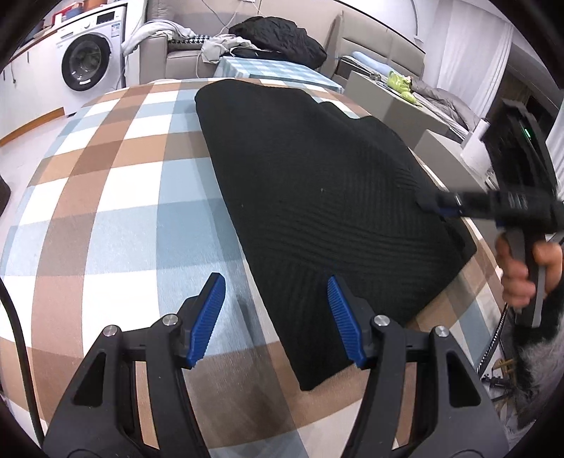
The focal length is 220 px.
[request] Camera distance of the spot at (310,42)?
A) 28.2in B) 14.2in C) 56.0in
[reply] C
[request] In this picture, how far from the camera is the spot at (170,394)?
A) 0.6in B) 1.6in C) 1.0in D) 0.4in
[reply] B
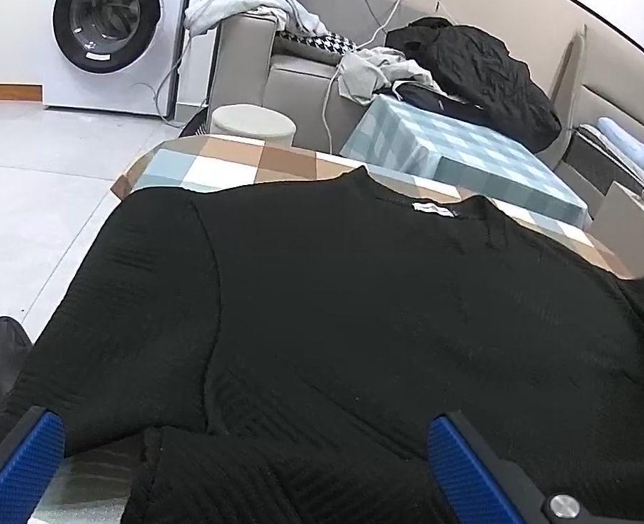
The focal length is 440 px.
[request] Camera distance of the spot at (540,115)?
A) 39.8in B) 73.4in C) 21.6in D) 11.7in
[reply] B
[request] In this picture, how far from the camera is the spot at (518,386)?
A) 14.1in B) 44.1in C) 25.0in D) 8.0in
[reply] A
